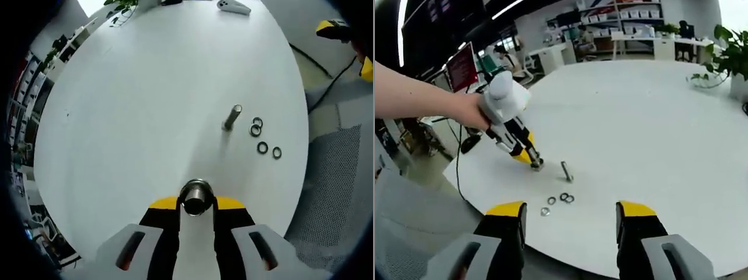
For this image, determine the depth of the washers at pixel column 566, row 197. In millimeters, please. About 292 mm
depth from camera for pixel column 565, row 73
In millimeters, please. About 969 mm
depth of the stud at pixel column 566, row 171
In millimeters, please. About 302 mm
How far from the camera would you say pixel column 677, row 134 is? In millimeters, please. About 317 mm
Which sits closer to the camera, pixel column 565, row 34 or pixel column 552, row 243, in this frame? Pixel column 552, row 243
What's the depth of pixel column 612, row 52 in this frame? In millimeters, please. About 4162 mm
How far apart, point to point, are pixel column 681, row 141 and the stud at pixel column 566, row 171? In millimeters, please. About 295 mm
Guess how far pixel column 544, row 60 is from the lens. In millimeters, please. About 3284 mm
